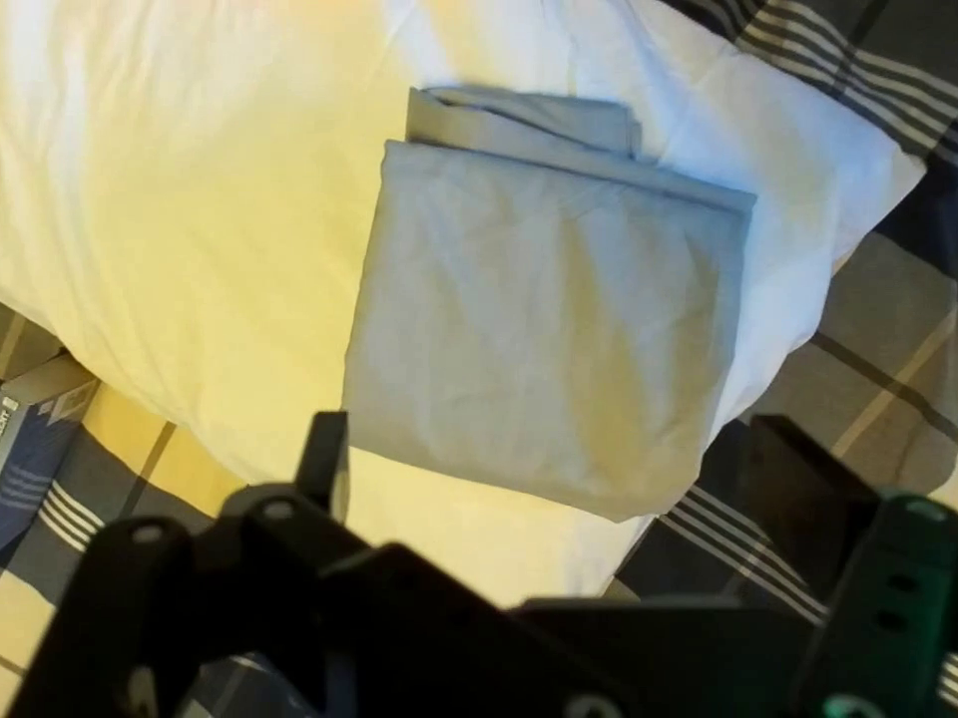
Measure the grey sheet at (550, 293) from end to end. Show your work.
Physical size ~ 22.9 cm
Edges: (514, 489), (587, 103)
Size in the image = sqrt((587 - 514)**2 + (489 - 103)**2) = 393 px
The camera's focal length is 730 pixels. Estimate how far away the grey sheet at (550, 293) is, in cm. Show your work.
Depth = focal length * physical size / size in the image = 730 * 22.9 / 393 = 42.5 cm
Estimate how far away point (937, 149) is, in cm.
47.3
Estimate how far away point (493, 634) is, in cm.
8.1
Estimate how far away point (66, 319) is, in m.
0.537
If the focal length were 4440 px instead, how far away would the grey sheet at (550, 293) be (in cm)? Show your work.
Depth = focal length * physical size / size in the image = 4440 * 22.9 / 393 = 258.7 cm
